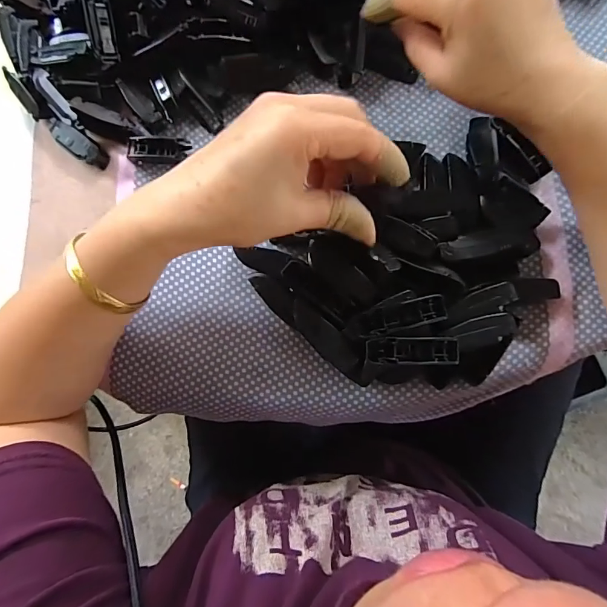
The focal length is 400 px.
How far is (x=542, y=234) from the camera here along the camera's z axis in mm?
296

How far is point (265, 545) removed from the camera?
0.845 feet

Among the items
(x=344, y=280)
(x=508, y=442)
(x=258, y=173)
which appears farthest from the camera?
(x=508, y=442)

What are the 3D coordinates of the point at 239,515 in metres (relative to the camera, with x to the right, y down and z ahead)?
(-0.046, 0.149, 0.292)

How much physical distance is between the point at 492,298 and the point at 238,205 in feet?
0.599

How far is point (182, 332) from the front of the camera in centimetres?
29.3

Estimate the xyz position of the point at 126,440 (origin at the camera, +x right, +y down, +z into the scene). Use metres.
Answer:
(-0.471, 0.361, 1.066)

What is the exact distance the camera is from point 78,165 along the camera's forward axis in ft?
0.981

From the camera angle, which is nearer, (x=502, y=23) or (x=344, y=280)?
(x=502, y=23)

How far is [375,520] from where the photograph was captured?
0.300 meters

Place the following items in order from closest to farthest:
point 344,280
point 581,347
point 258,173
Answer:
point 258,173 → point 344,280 → point 581,347

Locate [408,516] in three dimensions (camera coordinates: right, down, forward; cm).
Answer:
(7.3, 14.7, 29.4)

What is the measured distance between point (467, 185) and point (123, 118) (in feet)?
0.868

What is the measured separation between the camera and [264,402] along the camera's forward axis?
29.6 centimetres

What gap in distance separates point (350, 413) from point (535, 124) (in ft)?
0.710

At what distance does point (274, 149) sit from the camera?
0.172 metres

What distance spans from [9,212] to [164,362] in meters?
0.229

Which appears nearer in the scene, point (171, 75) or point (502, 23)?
point (502, 23)

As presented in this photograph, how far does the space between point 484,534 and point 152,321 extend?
0.262 m

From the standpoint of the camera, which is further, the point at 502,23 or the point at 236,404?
the point at 236,404

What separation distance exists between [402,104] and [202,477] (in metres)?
0.406

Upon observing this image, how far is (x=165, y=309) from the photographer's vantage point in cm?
29.4

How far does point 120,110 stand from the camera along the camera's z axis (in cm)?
29.9
